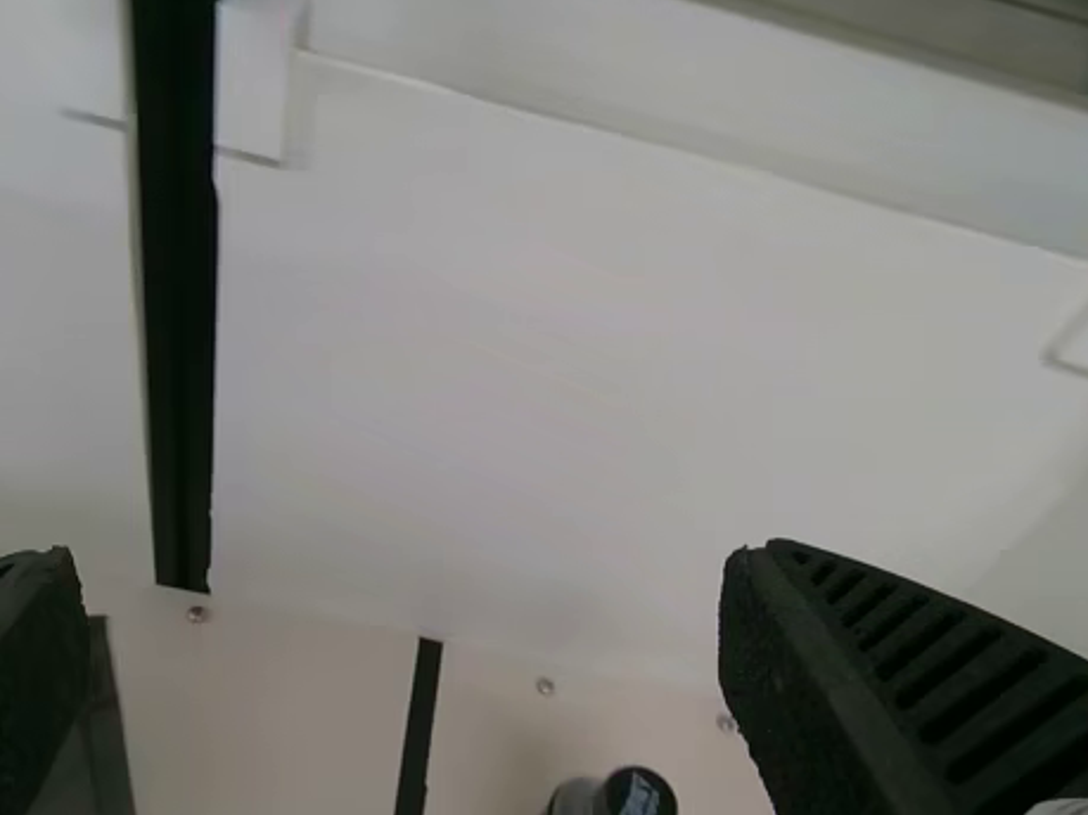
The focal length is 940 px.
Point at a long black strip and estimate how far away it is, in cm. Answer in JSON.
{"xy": [171, 3], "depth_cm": 37.6}
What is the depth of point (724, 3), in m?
0.511
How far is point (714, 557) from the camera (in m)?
0.599
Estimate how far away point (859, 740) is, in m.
0.078
